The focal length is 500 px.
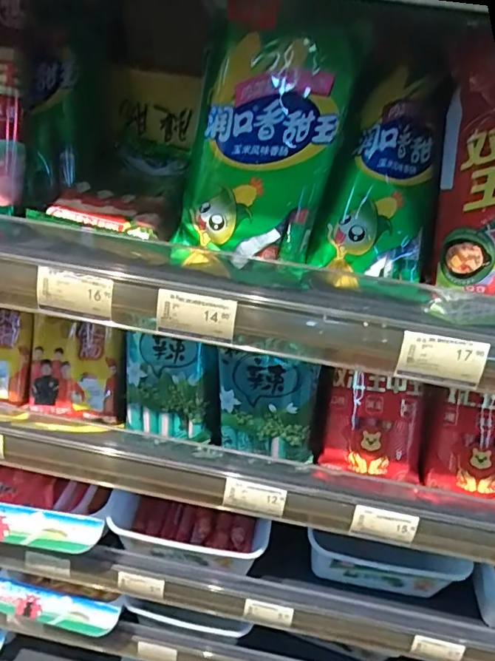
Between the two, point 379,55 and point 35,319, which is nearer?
point 379,55

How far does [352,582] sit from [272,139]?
23.71 inches

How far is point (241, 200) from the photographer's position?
0.385 metres

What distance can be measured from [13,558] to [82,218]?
570mm

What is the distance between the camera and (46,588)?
83.7cm

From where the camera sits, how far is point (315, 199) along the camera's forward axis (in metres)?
0.383

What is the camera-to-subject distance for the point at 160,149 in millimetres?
552

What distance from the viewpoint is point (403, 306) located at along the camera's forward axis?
0.403 meters

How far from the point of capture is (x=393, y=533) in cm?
53.2

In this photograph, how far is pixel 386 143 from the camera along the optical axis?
379mm

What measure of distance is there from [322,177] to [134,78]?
0.865 feet

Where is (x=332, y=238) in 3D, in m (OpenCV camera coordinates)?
(0.068, -0.073, 0.395)

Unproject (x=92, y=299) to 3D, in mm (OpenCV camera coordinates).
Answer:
(-132, -26, 424)

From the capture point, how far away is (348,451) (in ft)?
1.718

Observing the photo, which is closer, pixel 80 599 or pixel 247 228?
pixel 247 228

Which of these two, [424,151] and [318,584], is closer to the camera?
[424,151]

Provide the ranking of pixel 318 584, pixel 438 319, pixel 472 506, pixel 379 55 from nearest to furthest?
1. pixel 379 55
2. pixel 438 319
3. pixel 472 506
4. pixel 318 584

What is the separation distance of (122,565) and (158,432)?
0.924 feet

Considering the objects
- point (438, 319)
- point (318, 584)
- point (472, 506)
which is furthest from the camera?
point (318, 584)

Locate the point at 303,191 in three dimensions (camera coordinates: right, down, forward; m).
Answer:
(0.042, -0.105, 0.378)

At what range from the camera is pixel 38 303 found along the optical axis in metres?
0.439

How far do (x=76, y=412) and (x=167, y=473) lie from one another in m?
0.124

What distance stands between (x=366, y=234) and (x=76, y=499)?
560mm
